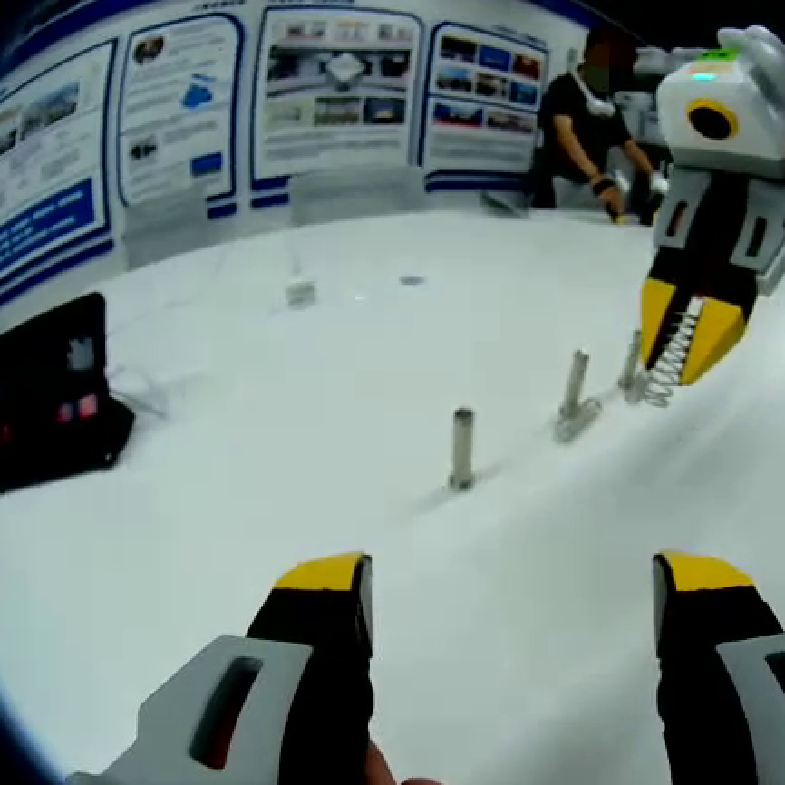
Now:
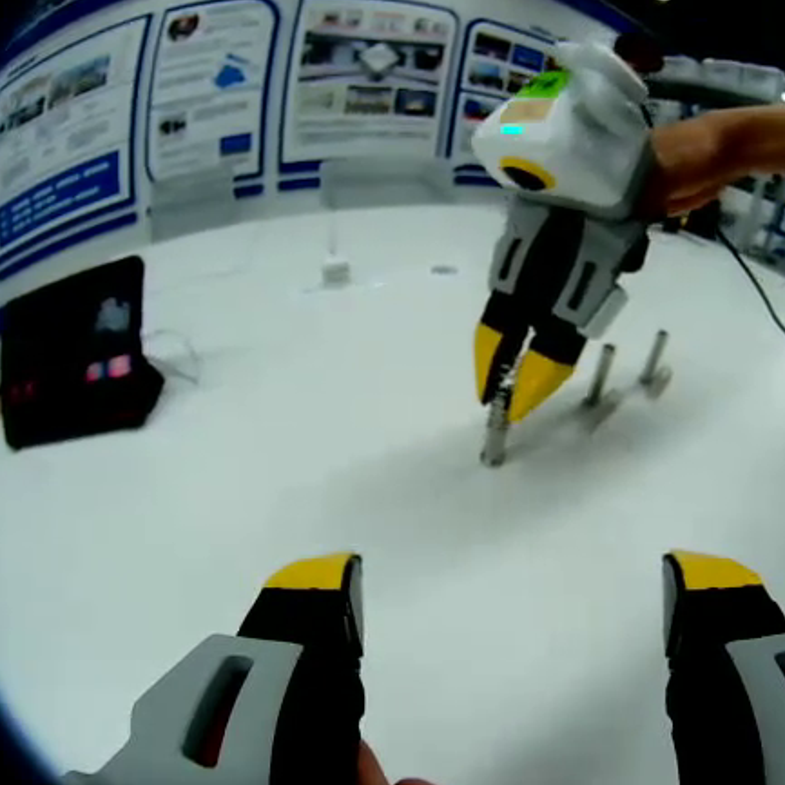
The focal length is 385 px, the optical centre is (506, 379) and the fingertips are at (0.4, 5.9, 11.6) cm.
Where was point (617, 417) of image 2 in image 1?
[596, 425]
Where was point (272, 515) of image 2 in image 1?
[243, 548]
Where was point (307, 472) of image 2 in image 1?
[275, 503]
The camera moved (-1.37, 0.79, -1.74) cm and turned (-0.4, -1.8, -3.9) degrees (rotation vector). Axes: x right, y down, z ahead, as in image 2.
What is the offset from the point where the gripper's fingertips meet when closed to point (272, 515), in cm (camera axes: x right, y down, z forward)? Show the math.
Match in image 1: (243, 548)
Lens distortion: too large to triangulate
Depth by eye ≈ 18.9 cm
Right of the camera ≈ -14.0 cm
Down from the camera ≈ 8.2 cm
Offset = (right, down, depth) - fingertips = (-14.0, 8.2, 18.9) - (0.4, 5.9, 11.6) = (-14.4, 2.3, 7.3) cm
Between the fingers? no
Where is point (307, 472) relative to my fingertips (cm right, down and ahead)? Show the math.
Match in image 1: (275, 503)
Lens distortion: too large to triangulate
Depth by eye ≈ 22.2 cm
Right of the camera ≈ -13.0 cm
Down from the camera ≈ 6.1 cm
Offset = (right, down, depth) - fingertips = (-13.0, 6.1, 22.2) - (0.4, 5.9, 11.6) = (-13.4, 0.2, 10.6) cm
Between the fingers? no
